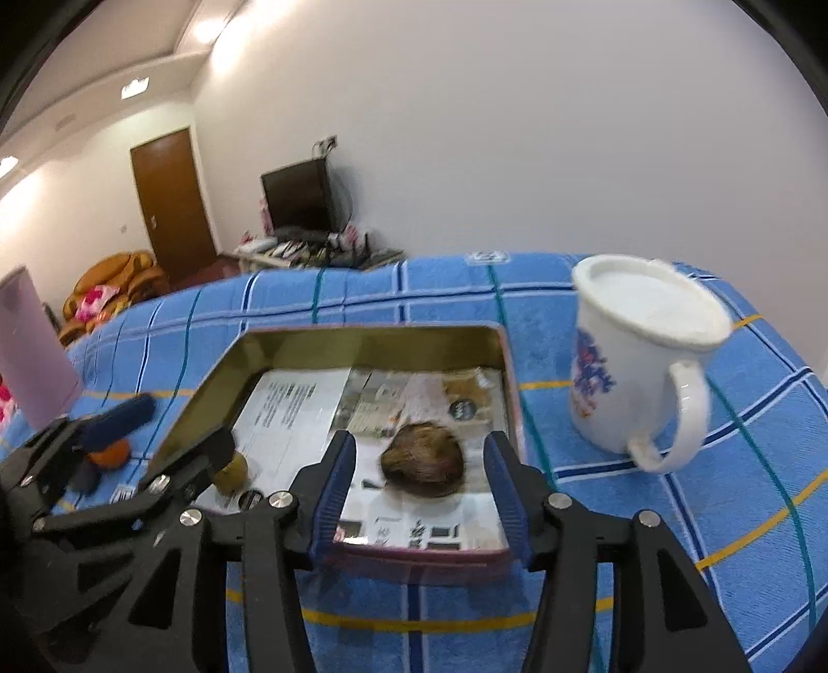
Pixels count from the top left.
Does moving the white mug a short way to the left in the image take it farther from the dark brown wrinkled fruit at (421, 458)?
no
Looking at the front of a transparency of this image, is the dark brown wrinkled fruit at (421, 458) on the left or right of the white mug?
left
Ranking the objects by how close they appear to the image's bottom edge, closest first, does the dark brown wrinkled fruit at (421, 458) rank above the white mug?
yes
